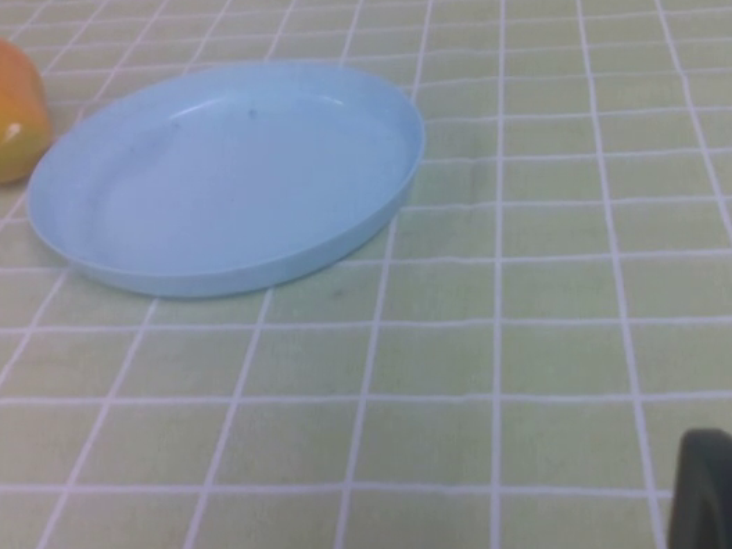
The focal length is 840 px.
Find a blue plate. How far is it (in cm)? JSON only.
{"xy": [228, 180], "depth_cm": 43.7}
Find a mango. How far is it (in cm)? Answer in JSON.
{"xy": [15, 125], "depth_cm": 43.6}
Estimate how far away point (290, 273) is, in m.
0.36
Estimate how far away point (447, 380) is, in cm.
31.9
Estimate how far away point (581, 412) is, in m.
0.30
